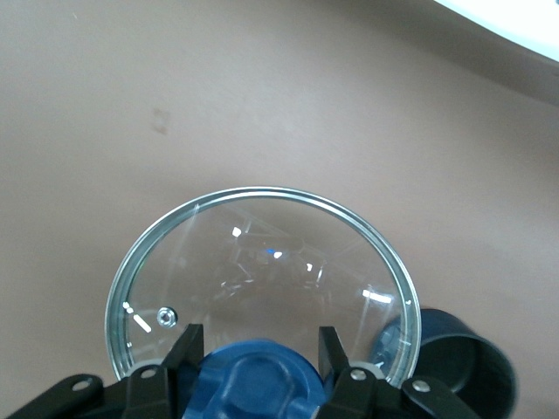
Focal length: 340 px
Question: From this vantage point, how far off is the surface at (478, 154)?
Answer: Roughly 45.3 cm.

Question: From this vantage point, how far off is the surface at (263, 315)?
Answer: Roughly 44.4 cm.

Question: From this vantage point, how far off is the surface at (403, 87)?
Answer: Roughly 43.7 cm.

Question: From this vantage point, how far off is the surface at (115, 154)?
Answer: Roughly 44.6 cm.

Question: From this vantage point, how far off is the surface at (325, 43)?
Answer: Roughly 42.7 cm.

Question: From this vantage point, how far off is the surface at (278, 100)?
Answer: Roughly 43.8 cm.

